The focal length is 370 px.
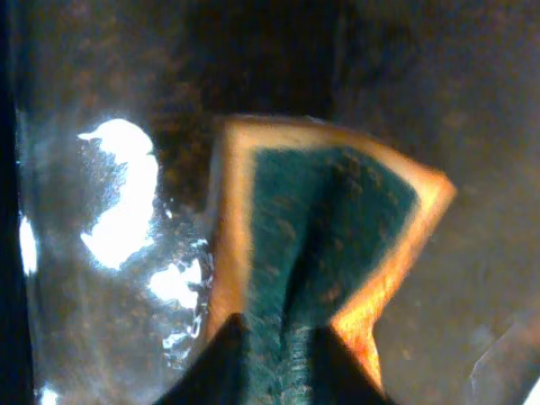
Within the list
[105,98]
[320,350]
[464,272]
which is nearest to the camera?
[320,350]

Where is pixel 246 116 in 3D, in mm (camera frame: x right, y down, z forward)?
(-6, -22, 94)

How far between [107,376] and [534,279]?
5.81 inches

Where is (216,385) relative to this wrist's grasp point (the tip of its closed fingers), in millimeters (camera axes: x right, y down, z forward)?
(-9, -4, -36)

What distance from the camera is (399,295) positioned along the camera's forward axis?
11.6 cm

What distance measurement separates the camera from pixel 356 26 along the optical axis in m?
0.086

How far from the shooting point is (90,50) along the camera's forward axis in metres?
0.088

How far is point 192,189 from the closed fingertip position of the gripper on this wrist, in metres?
0.044

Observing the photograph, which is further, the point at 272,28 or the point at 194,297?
the point at 194,297

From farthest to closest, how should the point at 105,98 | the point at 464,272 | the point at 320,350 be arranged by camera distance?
the point at 464,272
the point at 105,98
the point at 320,350

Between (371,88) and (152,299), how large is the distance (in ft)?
0.296

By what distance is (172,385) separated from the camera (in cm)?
13.1

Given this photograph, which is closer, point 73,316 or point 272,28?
point 272,28

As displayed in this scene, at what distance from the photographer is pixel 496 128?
9.5cm

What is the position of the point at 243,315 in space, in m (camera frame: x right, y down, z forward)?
(-0.006, 0.028, 0.089)

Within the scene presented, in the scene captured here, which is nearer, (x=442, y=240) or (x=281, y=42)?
(x=281, y=42)

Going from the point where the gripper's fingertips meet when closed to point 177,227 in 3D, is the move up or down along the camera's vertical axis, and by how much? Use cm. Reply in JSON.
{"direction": "up", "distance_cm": 2.7}

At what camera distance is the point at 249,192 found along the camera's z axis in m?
0.094

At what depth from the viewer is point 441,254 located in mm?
110

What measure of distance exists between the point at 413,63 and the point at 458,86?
13 millimetres

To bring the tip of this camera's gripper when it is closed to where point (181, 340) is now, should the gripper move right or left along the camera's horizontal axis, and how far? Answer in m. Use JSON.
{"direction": "left", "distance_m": 0.030}

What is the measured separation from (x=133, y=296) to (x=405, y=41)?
10.6 centimetres

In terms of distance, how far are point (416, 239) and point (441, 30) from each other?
0.182ft

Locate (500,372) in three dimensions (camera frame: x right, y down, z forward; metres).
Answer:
(0.083, 0.062, 0.129)

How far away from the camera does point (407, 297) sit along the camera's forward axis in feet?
0.381

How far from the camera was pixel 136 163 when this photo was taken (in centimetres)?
9.9
